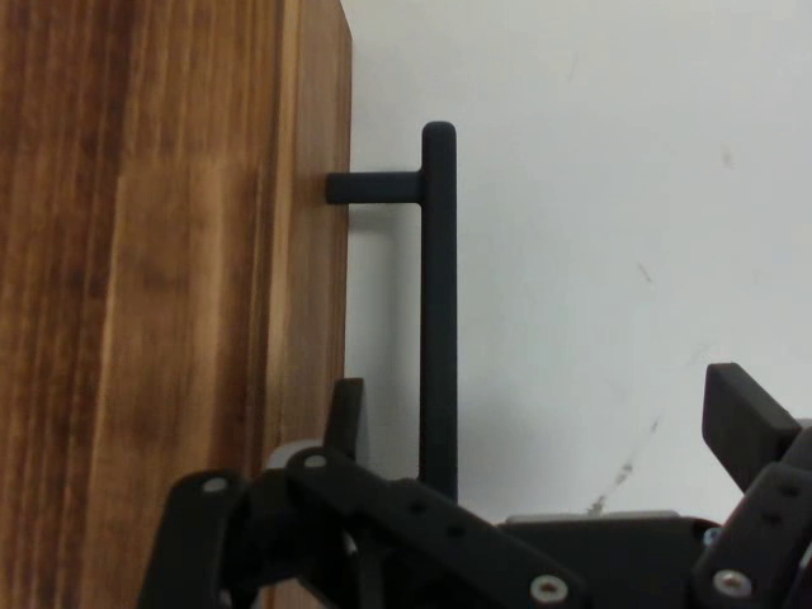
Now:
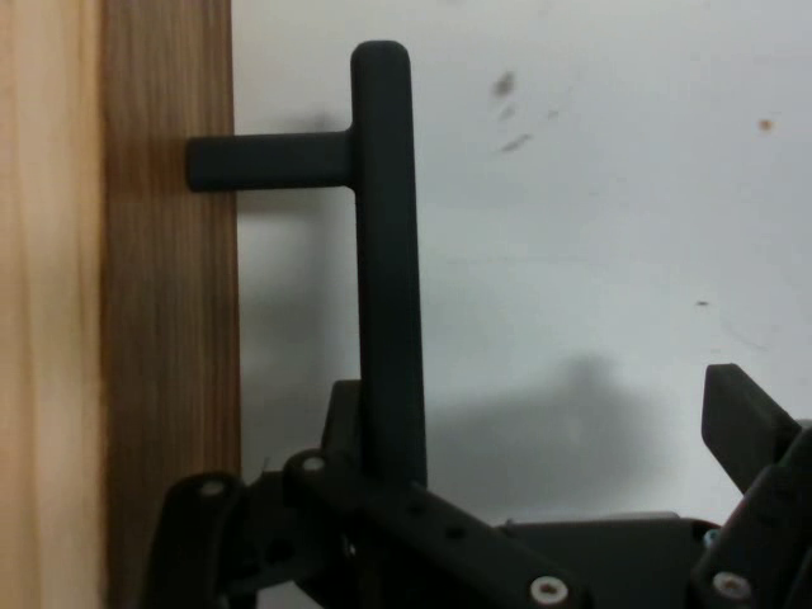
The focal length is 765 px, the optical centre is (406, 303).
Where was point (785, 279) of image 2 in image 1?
out of view
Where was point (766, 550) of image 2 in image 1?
on the gripper
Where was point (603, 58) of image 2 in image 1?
out of view
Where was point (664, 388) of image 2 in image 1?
out of view
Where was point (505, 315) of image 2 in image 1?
out of view
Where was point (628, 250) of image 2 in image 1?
out of view
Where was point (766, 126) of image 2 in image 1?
out of view
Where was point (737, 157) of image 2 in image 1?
out of view
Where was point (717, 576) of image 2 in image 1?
on the gripper
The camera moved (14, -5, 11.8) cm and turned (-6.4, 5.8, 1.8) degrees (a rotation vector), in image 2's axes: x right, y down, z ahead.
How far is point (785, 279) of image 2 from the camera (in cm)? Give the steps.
Same point in image 1: out of view, so can't triangulate
Depth by eye ~ 24.3 cm
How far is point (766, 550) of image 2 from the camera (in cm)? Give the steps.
Same point in image 1: it moves with the camera, so can't triangulate
Depth by eye ~ 10.0 cm
